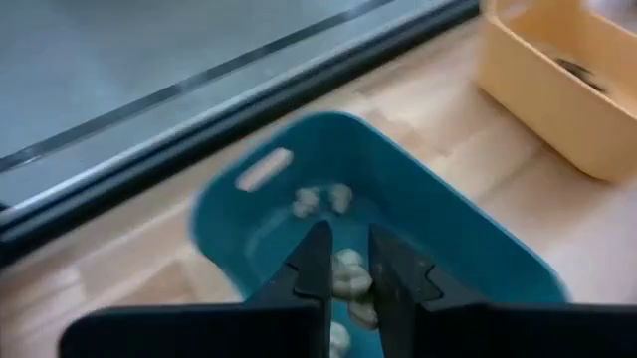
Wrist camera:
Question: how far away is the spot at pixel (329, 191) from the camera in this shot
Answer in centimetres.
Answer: ~20.8 centimetres

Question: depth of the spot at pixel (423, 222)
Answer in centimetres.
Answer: ~17.6 centimetres

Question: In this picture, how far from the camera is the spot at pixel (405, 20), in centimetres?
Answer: ~28.1 centimetres

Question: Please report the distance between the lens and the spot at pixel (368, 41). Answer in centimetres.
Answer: ~27.0 centimetres

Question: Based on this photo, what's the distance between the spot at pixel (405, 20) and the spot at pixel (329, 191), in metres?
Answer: ~0.179 metres

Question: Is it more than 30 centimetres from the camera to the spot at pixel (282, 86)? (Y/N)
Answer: N

